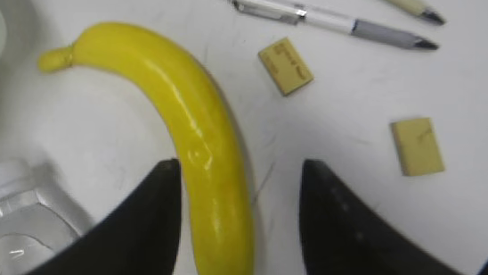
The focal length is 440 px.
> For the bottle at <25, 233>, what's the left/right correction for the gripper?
Left by 10.4 centimeters.
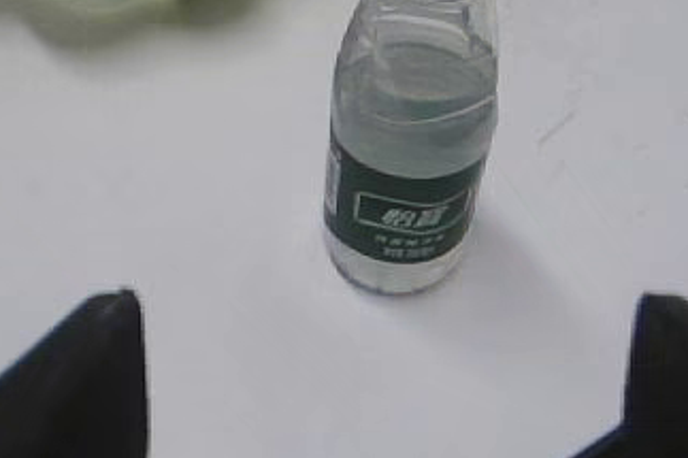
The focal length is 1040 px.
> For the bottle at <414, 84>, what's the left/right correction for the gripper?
Right by 1.3 centimeters.
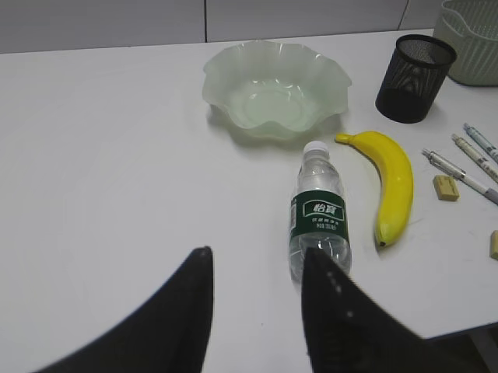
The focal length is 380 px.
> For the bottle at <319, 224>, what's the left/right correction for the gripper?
Right by 6.3 centimeters.
